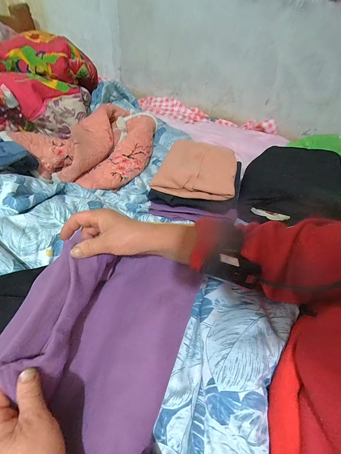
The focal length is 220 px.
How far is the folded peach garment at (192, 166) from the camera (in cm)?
62.7
